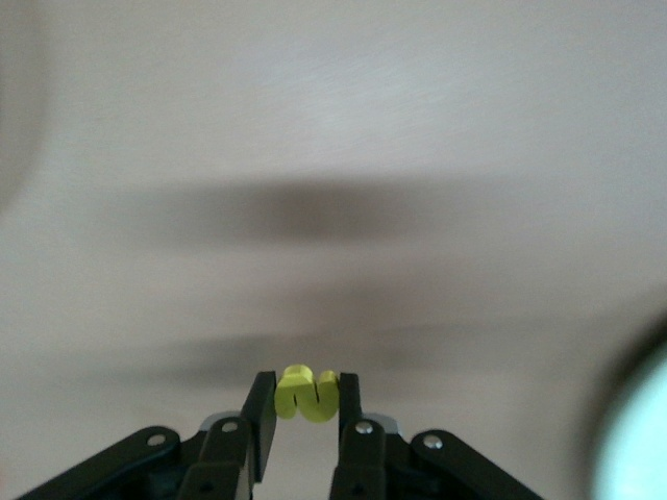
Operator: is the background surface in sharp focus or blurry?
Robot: Blurry
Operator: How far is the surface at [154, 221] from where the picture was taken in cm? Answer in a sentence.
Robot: The surface at [154, 221] sits about 19.7 cm away.
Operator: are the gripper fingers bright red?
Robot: No, they're black
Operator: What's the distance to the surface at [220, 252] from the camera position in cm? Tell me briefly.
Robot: About 20.0 cm from the camera.
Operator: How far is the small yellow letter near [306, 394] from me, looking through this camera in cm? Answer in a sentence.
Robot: Its depth is about 15.0 cm.
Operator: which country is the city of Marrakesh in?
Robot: Marrakesh is in Morocco.
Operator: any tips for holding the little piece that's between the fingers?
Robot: Keep a light, steady grip on it so it doesn't twist or pop out.
